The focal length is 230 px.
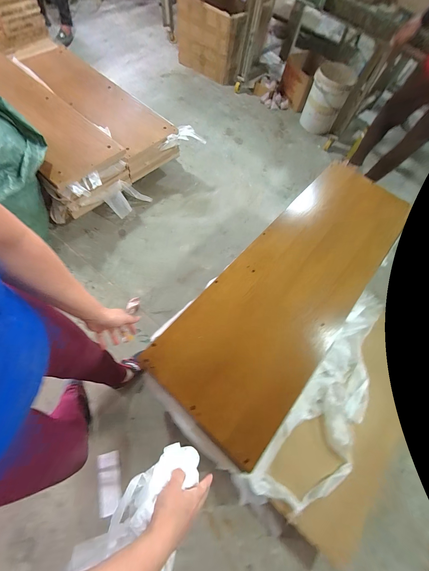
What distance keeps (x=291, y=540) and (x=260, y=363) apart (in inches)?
33.07

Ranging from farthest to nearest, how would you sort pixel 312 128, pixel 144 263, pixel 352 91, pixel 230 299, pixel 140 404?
1. pixel 312 128
2. pixel 352 91
3. pixel 144 263
4. pixel 140 404
5. pixel 230 299

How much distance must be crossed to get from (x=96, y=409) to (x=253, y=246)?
3.270 feet

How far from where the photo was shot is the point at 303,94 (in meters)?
1.863

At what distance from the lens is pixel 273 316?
71.3 cm

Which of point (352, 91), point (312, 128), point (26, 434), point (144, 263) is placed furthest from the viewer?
point (312, 128)

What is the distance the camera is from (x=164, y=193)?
5.071 ft

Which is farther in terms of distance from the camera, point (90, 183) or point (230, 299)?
point (90, 183)

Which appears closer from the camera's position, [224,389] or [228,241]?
[224,389]

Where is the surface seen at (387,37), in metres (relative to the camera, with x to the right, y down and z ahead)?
(1.081, -1.555, 1.409)

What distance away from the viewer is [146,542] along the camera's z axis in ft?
0.953

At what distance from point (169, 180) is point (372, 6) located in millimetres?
1539

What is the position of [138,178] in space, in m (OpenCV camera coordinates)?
(-0.473, -0.664, 1.397)

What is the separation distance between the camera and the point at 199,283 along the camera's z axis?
4.290 ft

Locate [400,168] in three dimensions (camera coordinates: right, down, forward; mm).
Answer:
(1362, -855, 1648)

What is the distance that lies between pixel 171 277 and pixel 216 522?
44.22 inches

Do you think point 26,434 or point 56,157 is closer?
point 26,434

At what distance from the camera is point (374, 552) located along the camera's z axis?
2.958 ft

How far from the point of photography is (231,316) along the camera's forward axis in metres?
0.705

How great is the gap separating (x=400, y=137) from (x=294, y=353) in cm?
206.8

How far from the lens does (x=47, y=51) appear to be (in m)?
1.506

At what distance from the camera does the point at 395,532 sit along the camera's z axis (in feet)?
2.997

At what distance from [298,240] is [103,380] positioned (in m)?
0.973
